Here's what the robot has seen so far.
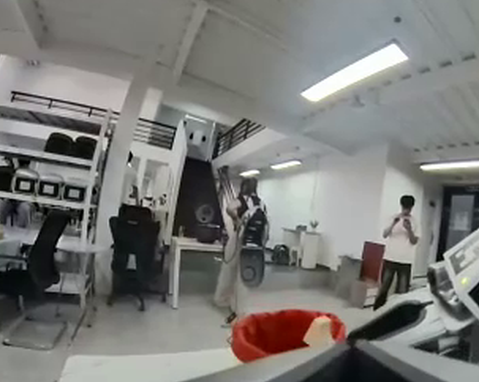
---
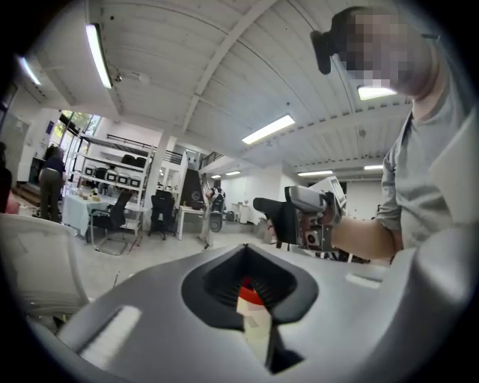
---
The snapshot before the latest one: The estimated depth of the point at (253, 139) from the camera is 5.48 m.
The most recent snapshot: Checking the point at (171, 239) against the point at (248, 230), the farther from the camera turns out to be the point at (248, 230).
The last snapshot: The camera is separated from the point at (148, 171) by 2.35 m.
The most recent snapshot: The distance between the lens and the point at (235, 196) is 5.50 m.
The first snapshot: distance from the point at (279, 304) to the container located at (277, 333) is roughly 3.08 m
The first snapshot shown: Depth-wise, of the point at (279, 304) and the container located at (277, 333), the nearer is the container located at (277, 333).
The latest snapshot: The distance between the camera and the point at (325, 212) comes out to 0.18 m.
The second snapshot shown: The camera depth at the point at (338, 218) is 0.17 m.
